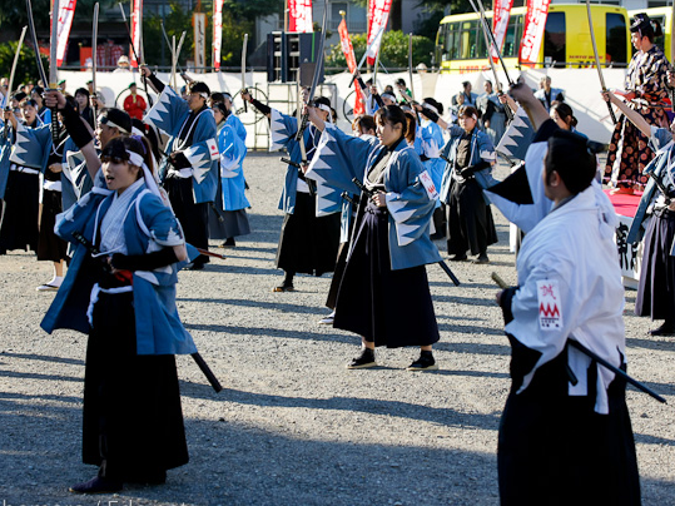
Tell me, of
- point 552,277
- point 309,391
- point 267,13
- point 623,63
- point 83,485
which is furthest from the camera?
point 267,13

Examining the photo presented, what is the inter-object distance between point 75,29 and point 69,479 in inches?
1582

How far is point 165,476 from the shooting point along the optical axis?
15.5ft

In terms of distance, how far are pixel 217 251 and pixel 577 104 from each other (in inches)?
563

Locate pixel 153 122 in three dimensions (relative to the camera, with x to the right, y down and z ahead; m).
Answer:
(-1.86, -1.32, 10.33)

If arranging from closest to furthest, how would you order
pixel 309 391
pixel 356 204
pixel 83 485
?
1. pixel 83 485
2. pixel 309 391
3. pixel 356 204

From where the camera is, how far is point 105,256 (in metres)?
4.51

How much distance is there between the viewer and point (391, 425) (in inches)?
222

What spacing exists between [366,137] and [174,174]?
9.38ft

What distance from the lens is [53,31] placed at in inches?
224

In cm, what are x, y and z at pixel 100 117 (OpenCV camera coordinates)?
(-130, -75, 564)

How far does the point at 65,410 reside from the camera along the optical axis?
5.89m

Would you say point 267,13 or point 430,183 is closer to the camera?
point 430,183

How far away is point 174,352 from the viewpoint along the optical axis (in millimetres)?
4535

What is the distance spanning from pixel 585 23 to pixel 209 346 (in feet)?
66.6

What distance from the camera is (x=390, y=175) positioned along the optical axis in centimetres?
661

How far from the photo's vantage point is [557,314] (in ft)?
10.6

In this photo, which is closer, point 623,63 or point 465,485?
point 465,485

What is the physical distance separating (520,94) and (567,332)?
1183mm

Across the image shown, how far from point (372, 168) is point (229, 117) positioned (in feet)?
18.7

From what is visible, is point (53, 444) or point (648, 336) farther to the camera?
point (648, 336)

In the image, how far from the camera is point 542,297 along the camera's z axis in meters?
3.24

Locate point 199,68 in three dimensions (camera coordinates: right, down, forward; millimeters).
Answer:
(-3410, -4574, 25337)
